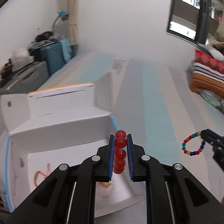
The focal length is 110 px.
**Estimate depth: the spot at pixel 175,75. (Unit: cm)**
about 89.3 cm

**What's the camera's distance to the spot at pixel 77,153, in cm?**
about 31.8 cm

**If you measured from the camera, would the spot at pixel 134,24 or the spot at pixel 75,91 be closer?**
the spot at pixel 75,91

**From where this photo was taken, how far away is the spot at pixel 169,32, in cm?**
about 76.5 cm

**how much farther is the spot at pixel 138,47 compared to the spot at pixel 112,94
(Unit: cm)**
about 36.8 cm

